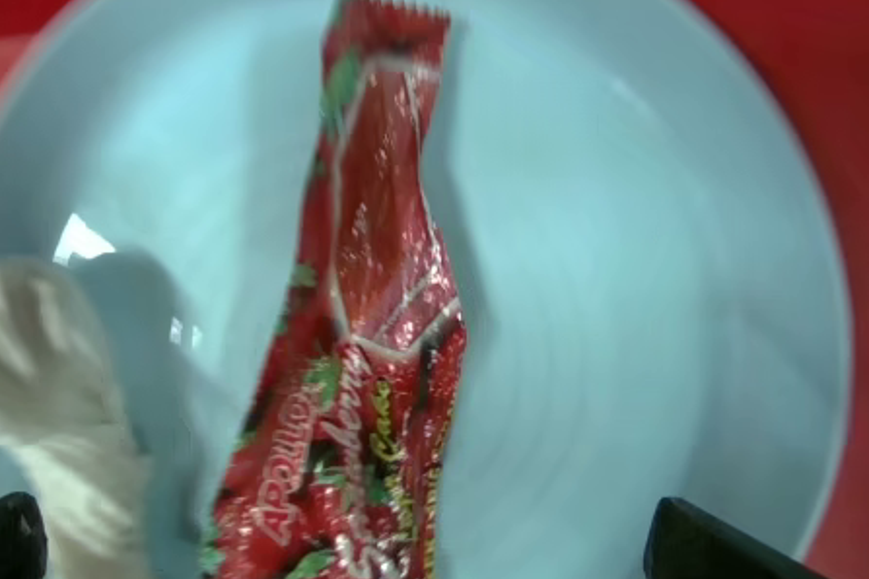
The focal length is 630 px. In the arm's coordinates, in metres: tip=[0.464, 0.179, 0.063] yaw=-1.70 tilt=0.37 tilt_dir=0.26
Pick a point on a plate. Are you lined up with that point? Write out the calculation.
Plate: pixel (619, 183)
Going straight down, the gripper lands at: (373, 439)
Error right in the image ≈ 0.048 m
Error up in the image ≈ 0.055 m
Image right, in the arm's axes = (cos(yaw), sin(yaw)) = (cos(-1.70), sin(-1.70)) = (-0.129, -0.992)
Image up, in the arm's axes = (-sin(yaw), cos(yaw)) = (0.992, -0.129)
Move = error right * image right + error up * image up = 0.048 * (-0.129, -0.992) + 0.055 * (0.992, -0.129) = (0.048, -0.055) m
Goal = tip + move = (0.464, 0.179) + (0.048, -0.055) = (0.512, 0.124) m
Distance to move = sqrt(0.048^2 + (-0.055)^2) = 0.073 m
Lined up (within 0.02 m)? 0.073 >= 0.02, so no
